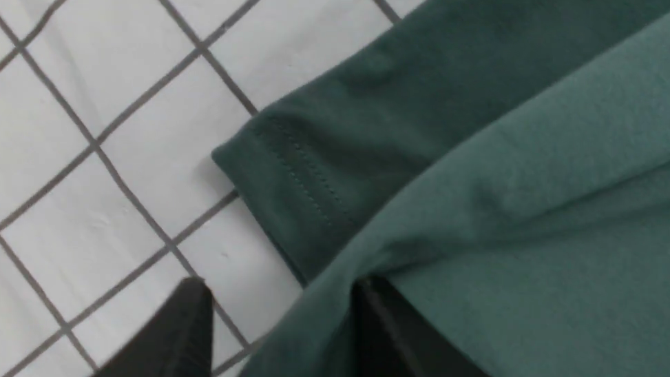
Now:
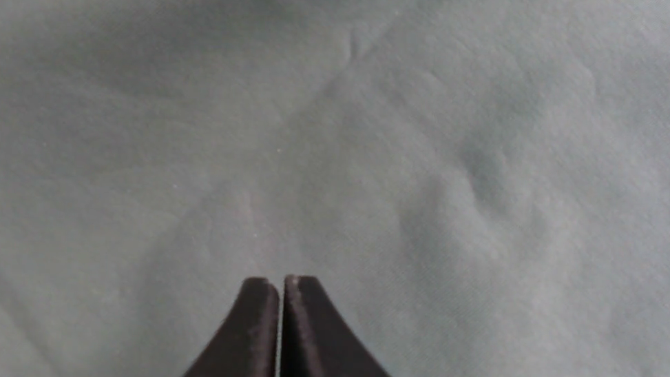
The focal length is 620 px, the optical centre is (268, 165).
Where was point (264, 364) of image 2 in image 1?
on the gripper
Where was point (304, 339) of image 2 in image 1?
on the gripper
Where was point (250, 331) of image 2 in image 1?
on the gripper
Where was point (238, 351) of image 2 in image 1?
on the gripper
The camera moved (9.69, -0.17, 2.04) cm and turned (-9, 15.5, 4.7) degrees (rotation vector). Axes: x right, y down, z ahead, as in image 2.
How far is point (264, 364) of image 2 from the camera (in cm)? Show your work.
Match in image 1: it moves with the camera, so can't triangulate
Estimated depth ≈ 8.4 cm
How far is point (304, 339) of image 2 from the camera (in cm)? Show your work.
Match in image 1: it moves with the camera, so can't triangulate
Estimated depth ≈ 9.1 cm
